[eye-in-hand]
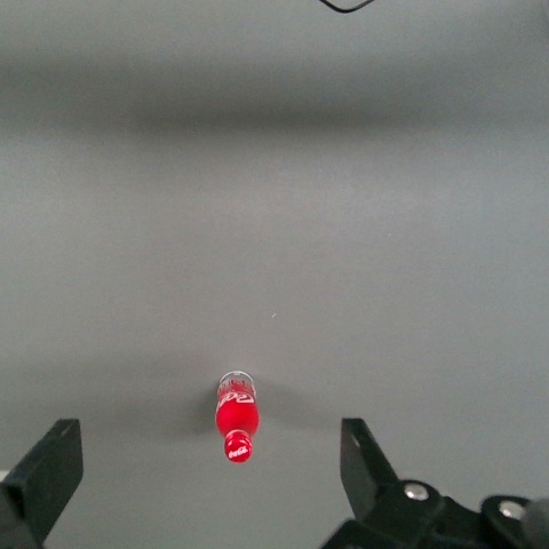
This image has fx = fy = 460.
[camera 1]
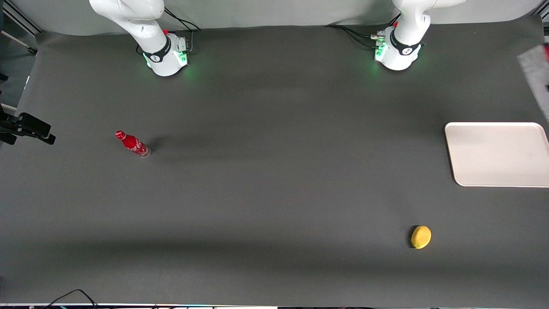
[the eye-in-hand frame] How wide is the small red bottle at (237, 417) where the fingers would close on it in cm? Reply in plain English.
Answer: Just about 5.4 cm.
